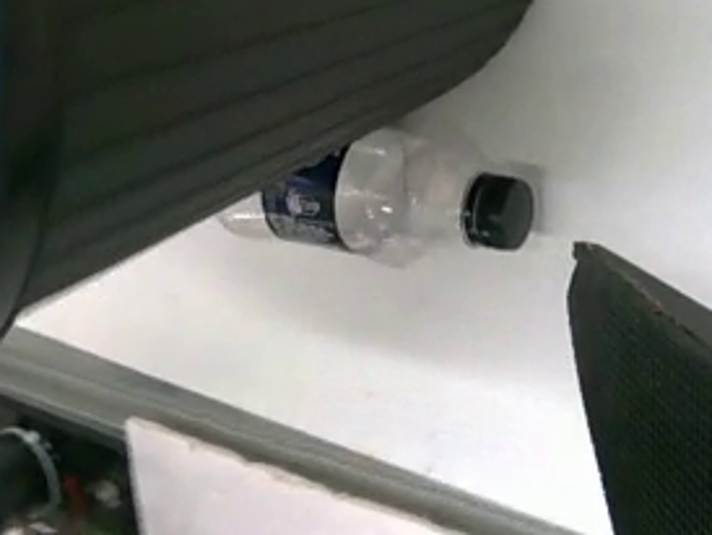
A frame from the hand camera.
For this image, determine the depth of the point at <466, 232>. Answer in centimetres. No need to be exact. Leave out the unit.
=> 41
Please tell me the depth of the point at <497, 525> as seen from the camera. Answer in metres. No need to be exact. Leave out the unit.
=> 0.51
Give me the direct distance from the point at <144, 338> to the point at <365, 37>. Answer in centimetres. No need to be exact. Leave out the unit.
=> 37
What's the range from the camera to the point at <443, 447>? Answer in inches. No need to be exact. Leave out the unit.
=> 20
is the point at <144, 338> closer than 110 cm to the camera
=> yes
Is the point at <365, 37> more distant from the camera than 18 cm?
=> yes
